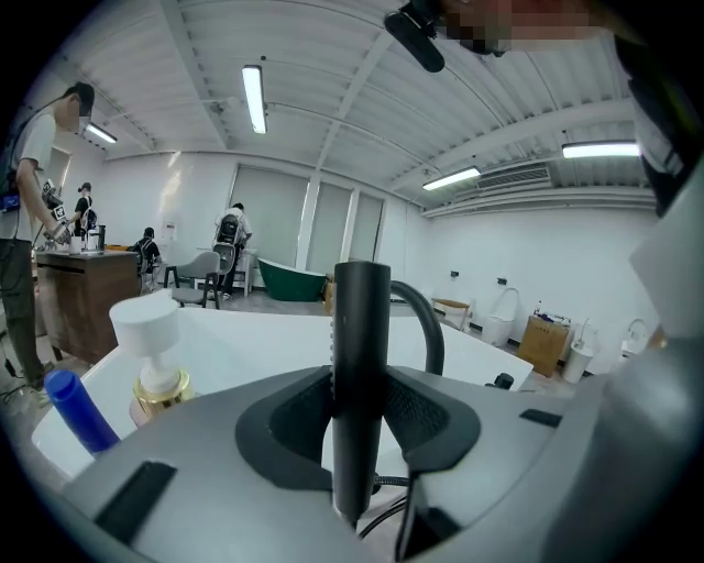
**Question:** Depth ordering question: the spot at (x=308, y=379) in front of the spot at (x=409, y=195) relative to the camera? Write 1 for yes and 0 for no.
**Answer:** 1

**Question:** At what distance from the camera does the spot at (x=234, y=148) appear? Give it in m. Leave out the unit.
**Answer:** 2.24

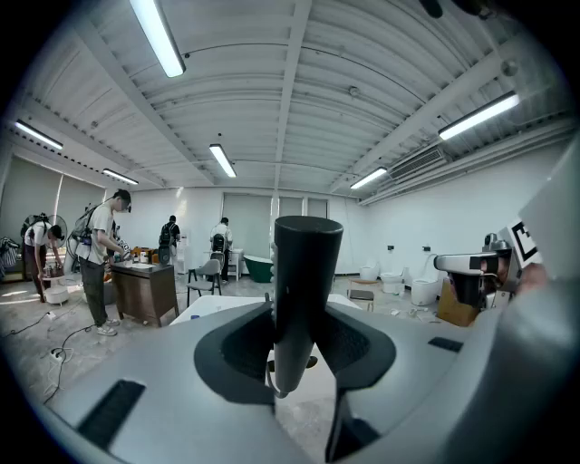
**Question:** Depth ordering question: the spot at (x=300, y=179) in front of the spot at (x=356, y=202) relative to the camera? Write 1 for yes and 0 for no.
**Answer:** 1

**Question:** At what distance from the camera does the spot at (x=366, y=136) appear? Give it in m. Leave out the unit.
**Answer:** 1.83

